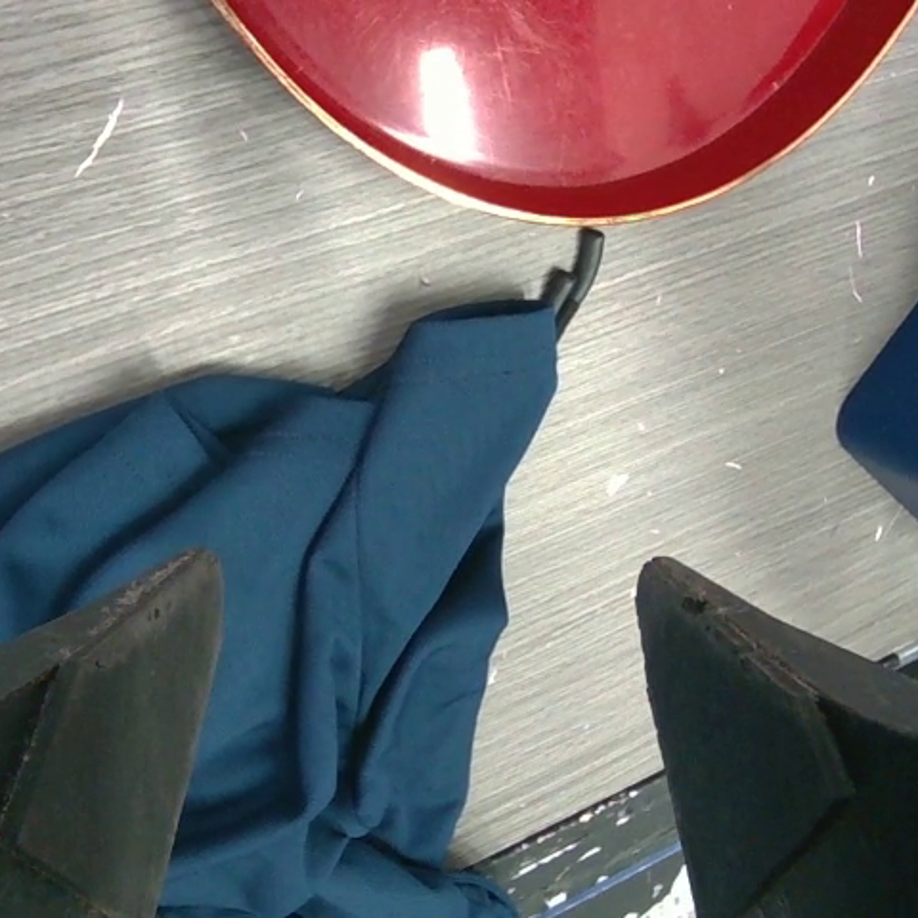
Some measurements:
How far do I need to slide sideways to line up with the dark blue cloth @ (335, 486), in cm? My estimate is 3.3cm to the left.
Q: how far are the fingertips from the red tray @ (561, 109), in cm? 20.3cm from the fingertips.
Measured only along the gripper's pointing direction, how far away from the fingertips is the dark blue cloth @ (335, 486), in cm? 9.3cm.
